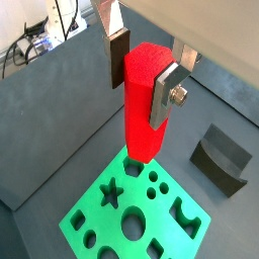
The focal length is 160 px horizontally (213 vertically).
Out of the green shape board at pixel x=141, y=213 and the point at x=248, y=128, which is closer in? green shape board at pixel x=141, y=213
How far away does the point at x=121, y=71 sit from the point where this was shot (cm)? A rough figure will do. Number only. 15
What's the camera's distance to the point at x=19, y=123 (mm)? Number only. 362
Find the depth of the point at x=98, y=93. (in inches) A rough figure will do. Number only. 19
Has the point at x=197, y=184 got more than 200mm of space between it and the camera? yep
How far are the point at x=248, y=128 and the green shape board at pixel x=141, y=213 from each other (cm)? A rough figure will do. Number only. 41
